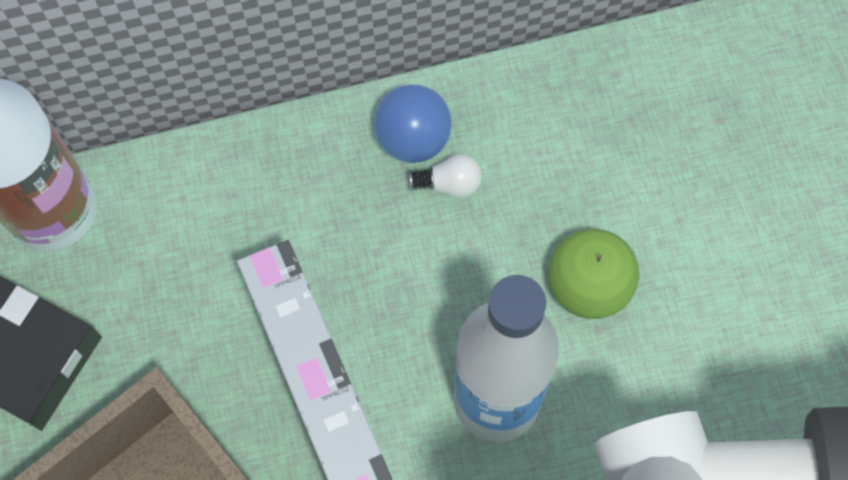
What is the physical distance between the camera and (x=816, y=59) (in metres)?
0.97

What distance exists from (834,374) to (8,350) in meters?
0.57

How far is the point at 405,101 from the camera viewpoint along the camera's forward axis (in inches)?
35.49

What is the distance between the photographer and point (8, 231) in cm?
91.4

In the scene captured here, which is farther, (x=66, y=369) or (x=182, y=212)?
(x=182, y=212)

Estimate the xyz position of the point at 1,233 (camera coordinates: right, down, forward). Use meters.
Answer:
(-0.307, -0.005, 0.930)

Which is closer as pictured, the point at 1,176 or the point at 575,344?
the point at 1,176

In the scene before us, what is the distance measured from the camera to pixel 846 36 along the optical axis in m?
0.98

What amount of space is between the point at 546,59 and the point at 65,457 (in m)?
0.45

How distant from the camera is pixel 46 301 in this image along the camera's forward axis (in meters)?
0.88

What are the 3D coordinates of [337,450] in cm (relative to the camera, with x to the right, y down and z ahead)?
(-5.3, 12.9, 78.3)

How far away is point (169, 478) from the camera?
86.7cm

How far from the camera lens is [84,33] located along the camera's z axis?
3.863ft

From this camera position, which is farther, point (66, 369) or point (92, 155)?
point (92, 155)

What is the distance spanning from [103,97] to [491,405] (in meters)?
0.68

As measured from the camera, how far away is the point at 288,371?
0.80 m

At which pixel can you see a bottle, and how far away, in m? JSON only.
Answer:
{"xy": [505, 361], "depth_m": 0.718}

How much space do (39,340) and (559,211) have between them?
0.38m
